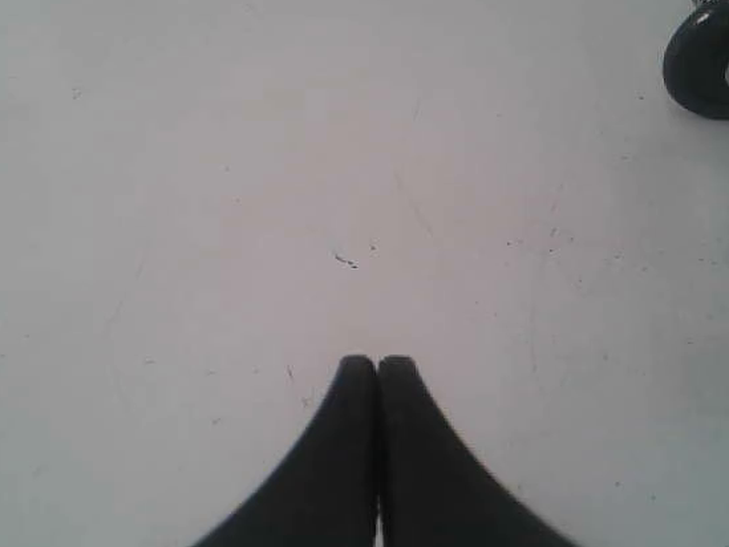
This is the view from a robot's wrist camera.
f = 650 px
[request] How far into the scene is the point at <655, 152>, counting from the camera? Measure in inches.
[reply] The point at <655, 152> sits about 14.6in away.
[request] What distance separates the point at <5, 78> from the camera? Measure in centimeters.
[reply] It's 44.8cm away.
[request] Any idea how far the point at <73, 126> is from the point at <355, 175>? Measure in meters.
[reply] Roughly 0.183m in a straight line.
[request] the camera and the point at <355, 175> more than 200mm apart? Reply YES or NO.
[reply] YES
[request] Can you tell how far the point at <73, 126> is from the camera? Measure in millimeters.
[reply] It's roughly 402mm from the lens.
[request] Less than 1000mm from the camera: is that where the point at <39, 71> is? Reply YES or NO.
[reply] YES
